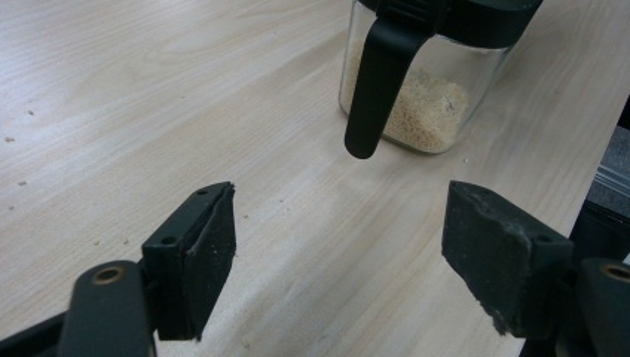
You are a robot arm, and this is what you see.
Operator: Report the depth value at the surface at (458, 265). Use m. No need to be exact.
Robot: 0.09 m
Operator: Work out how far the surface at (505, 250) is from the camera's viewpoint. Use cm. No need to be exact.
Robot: 7 cm
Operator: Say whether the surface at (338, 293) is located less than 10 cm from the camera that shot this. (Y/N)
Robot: N
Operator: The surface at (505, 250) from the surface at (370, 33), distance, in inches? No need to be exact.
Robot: 3 in
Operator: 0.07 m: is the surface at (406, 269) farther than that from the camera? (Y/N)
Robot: Y
